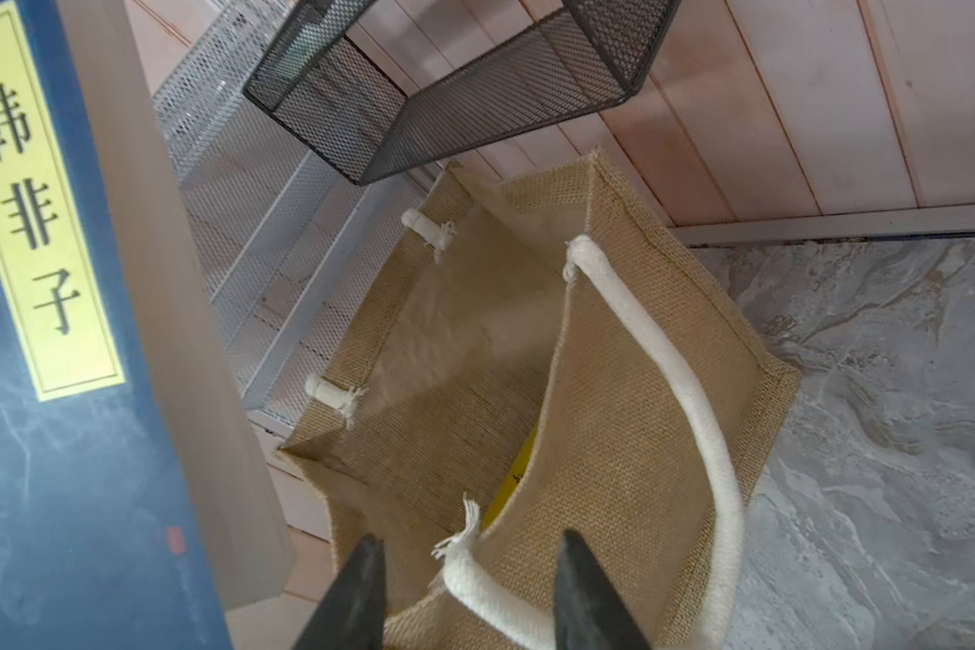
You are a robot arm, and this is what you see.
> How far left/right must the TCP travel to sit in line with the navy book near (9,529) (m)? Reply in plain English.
The sideways correction needed to align the end effector with the navy book near (9,529) is 0.129 m to the left.
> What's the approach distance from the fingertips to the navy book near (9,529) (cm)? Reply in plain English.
Looking down the gripper's axis, the fingertips are behind the navy book near (9,529) by 3.0 cm.
